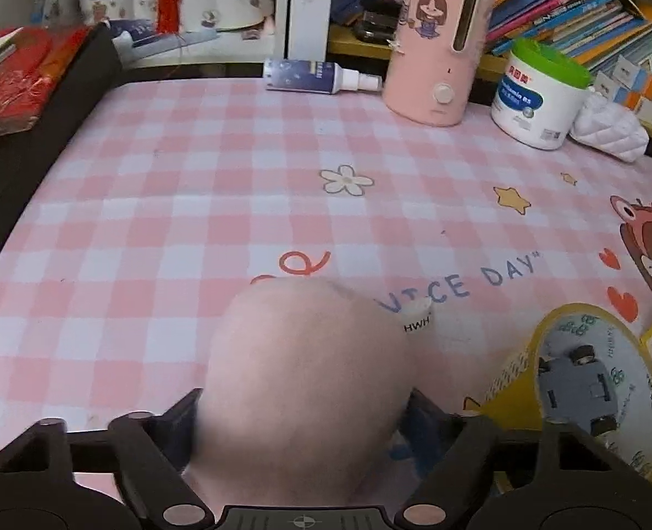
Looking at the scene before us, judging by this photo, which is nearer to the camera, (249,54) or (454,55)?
(454,55)

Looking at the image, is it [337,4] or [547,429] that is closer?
[547,429]

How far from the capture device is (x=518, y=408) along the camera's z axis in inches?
5.39

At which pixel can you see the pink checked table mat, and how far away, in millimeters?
(194,180), 287 millimeters

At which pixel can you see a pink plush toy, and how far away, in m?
[304,378], 0.111 m

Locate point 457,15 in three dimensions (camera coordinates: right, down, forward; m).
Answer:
(0.115, -0.218, 0.296)

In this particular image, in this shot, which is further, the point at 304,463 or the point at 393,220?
the point at 393,220

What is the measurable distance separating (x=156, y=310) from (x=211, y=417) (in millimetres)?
117

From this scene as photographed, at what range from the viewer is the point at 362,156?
33.0 cm

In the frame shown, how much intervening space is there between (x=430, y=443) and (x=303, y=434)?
1.41 inches

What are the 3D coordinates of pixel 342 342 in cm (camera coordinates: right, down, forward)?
(0.5, 2.2, 11.8)

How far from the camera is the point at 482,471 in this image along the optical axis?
0.072 meters

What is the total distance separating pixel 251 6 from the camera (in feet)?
1.626

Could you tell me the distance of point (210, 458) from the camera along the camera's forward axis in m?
0.109

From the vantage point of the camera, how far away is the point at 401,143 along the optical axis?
13.91 inches

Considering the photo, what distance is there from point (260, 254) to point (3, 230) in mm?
196

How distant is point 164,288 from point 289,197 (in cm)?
11.0

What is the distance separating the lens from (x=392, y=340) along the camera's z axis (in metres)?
0.128

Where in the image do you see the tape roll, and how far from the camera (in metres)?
(602, 388), 0.154 metres

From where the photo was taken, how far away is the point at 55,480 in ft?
0.186
